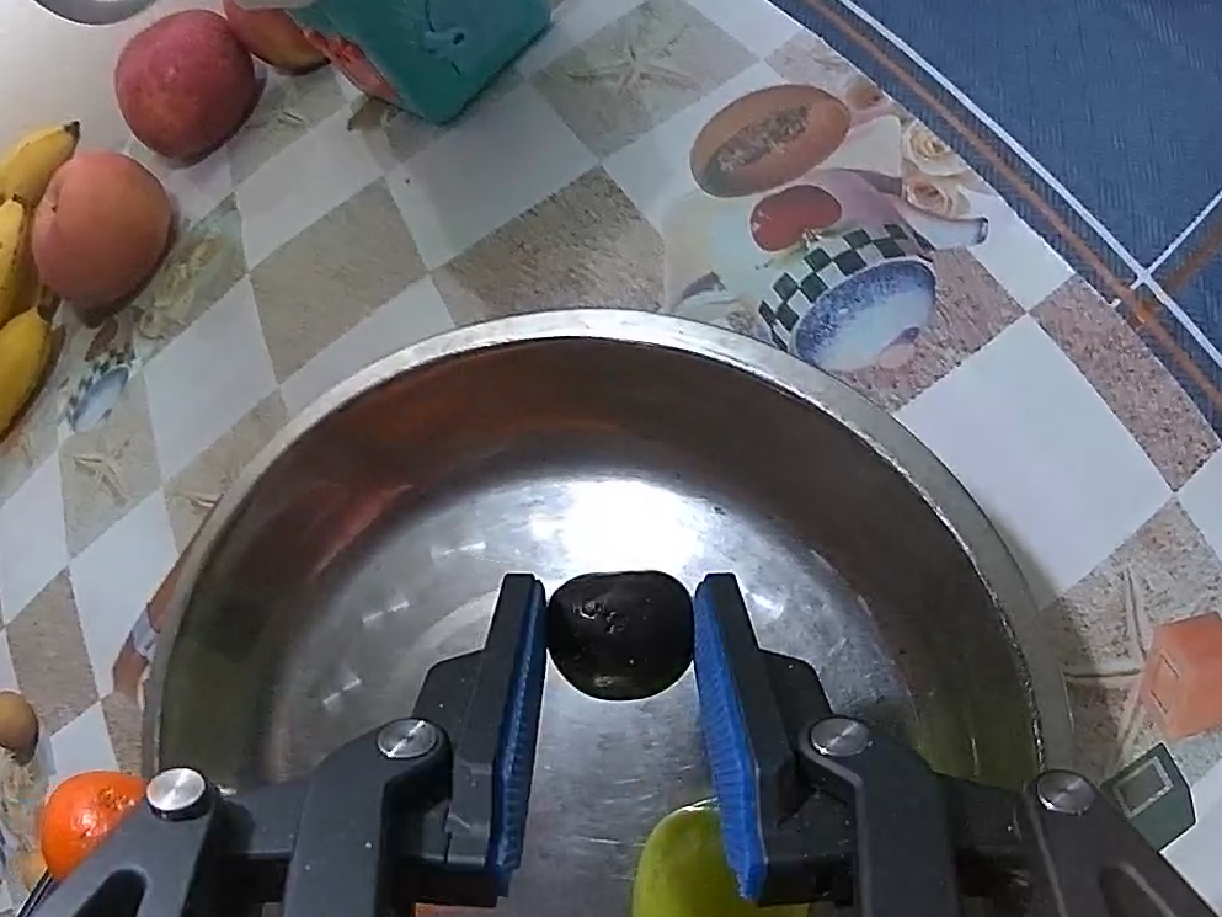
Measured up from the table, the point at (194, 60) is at 4.3 cm.
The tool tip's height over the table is 5.2 cm.
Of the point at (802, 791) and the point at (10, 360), the point at (802, 791) is higher.
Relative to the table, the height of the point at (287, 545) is 1.6 cm.
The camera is 17.9 cm above the table.
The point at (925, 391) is 0.0 cm above the table.
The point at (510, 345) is 3.1 cm above the table.
